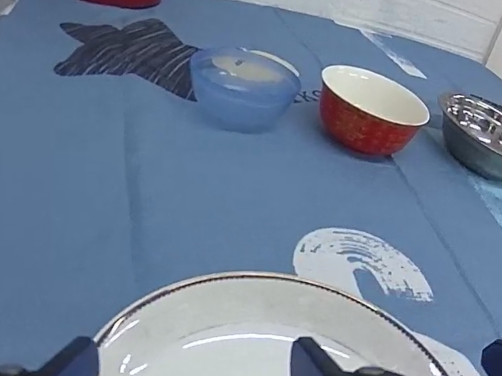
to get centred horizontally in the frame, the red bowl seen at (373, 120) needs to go left.
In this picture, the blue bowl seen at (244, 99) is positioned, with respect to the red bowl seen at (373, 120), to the left.
